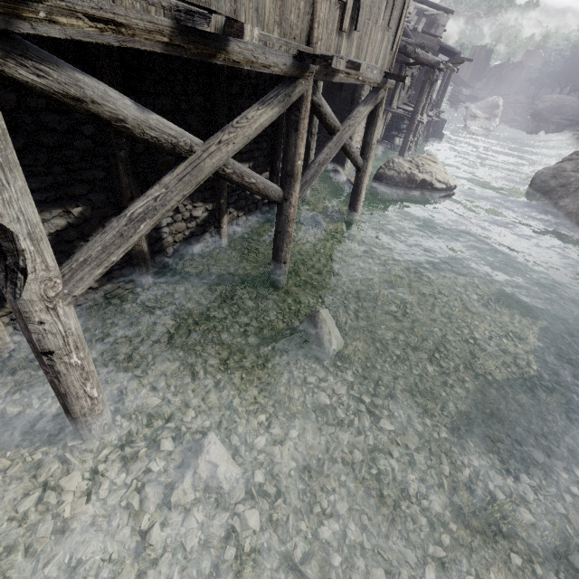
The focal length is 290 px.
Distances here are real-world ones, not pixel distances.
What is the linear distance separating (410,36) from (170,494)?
1158 inches

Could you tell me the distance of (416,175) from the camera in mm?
12648

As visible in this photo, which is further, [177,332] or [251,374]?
[177,332]

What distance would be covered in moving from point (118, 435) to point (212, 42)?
5.16 metres

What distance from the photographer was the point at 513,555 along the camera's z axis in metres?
3.87

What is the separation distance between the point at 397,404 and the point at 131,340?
16.7ft

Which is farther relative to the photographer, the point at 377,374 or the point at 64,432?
the point at 377,374

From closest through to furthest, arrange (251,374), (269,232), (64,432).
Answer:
(64,432), (251,374), (269,232)

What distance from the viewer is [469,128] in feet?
123

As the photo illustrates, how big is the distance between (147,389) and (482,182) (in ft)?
72.6

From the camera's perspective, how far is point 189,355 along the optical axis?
5301mm

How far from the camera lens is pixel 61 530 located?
10.9ft

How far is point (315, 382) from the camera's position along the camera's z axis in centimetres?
547

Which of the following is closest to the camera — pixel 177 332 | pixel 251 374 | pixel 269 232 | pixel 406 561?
pixel 406 561

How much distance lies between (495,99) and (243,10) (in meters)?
60.6

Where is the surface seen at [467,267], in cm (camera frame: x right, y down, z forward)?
(613, -76, 998)

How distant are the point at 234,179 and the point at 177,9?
2125 millimetres

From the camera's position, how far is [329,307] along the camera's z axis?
721 cm

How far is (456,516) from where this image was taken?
4156 mm

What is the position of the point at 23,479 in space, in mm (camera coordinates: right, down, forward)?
(-3309, 2365, 3596)

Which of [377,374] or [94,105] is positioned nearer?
[94,105]

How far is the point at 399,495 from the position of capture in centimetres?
423

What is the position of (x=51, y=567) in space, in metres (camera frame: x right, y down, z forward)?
(-2.55, 2.98, 3.10)
